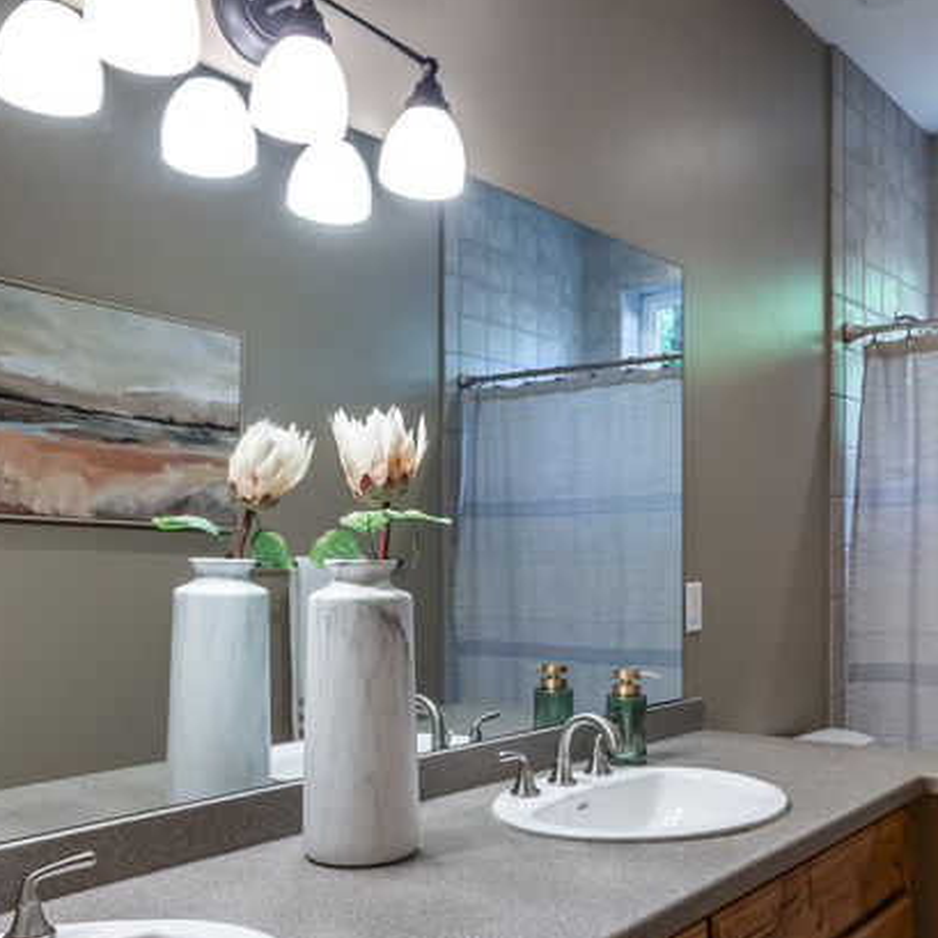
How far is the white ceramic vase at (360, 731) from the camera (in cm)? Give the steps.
Opposite edges: (361, 559), (360, 868)
Physical size ≈ 36.0 cm
Size in the image = √((361 - 360)² + (868 - 559)²) = 309 px
Focal length ≈ 1140 px
Distance = focal length × physical size / size in the image = 1140 × 36.0 / 309 = 132.8 cm
